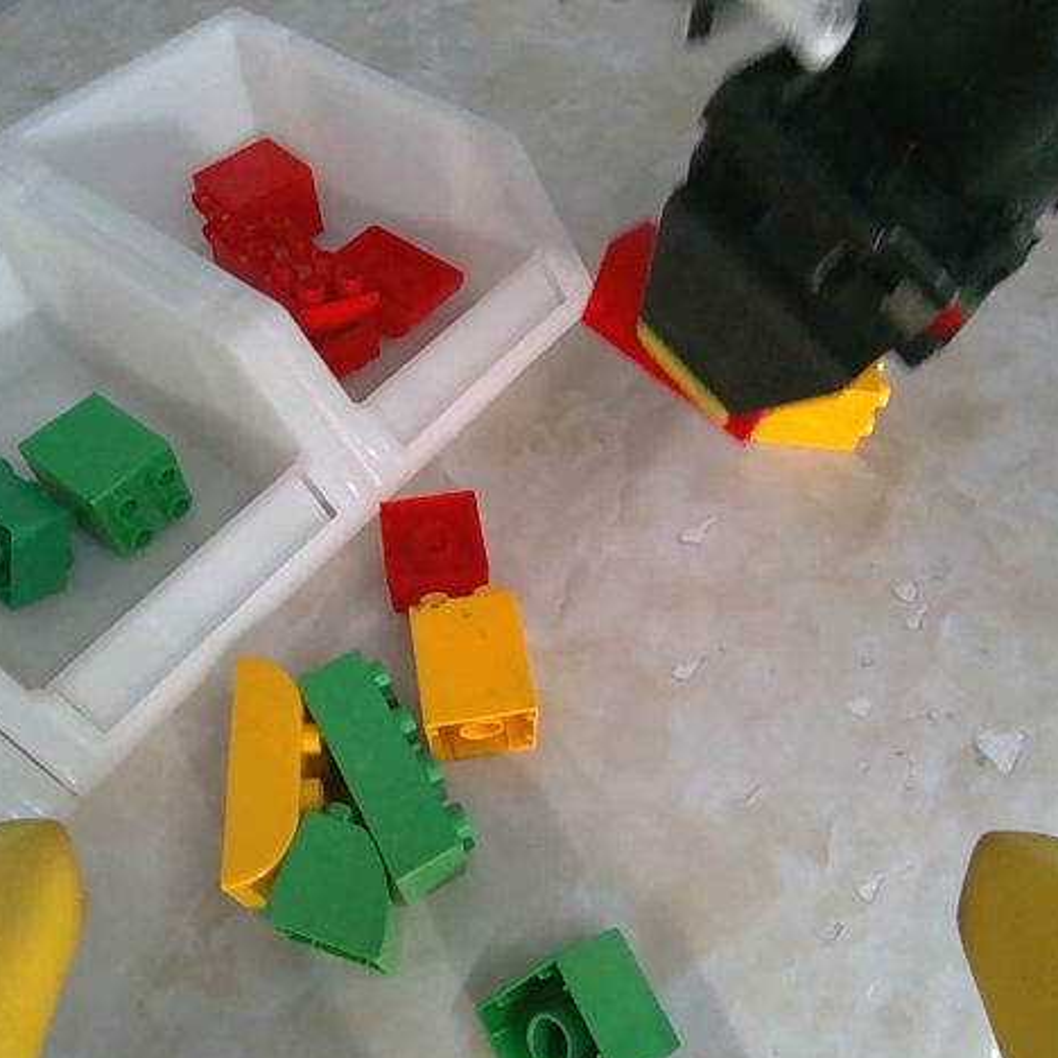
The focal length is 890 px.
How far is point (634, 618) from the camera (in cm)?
29.5
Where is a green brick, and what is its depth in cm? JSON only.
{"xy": [577, 1043], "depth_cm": 20.7}
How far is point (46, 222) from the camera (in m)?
0.279
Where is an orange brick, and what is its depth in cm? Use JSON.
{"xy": [475, 670], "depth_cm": 25.1}
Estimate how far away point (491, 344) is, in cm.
30.9
